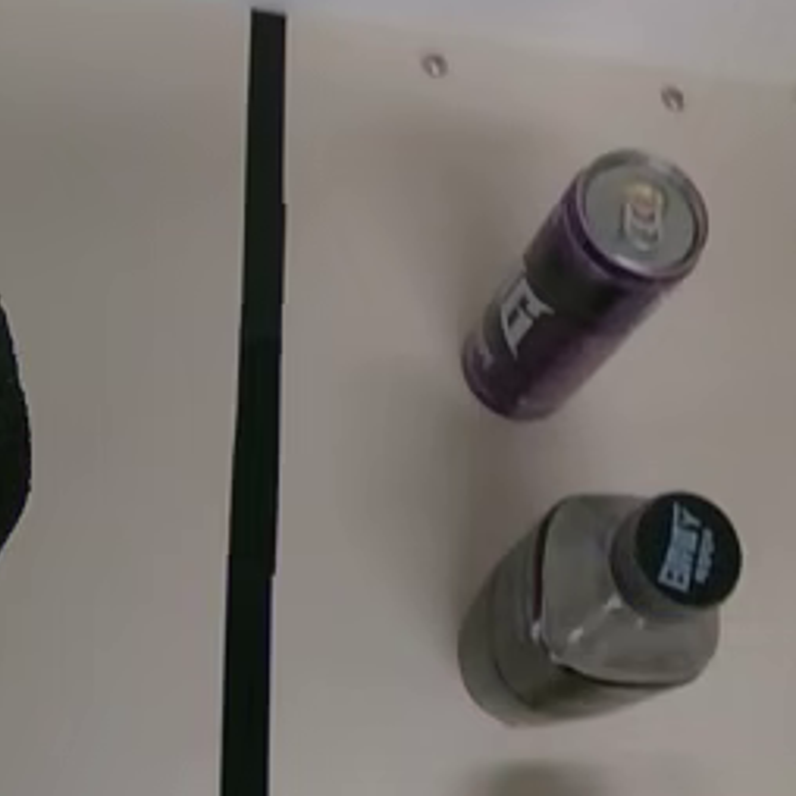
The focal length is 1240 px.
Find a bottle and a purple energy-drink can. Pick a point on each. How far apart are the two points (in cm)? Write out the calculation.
Bottle: at (600, 612), depth: about 40.8 cm
Purple energy-drink can: at (618, 239), depth: about 46.1 cm
Difference in the image plane: about 12.4 cm
Depth difference = 46.1 - 40.8 = 5.3 cm
Distance = sqrt(difference in the image plane^2 + depth difference^2) = sqrt(12.4^2 + 5.3^2) = 13.5 cm
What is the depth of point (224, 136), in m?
0.599
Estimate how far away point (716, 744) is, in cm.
53.7
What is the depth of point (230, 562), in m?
0.506
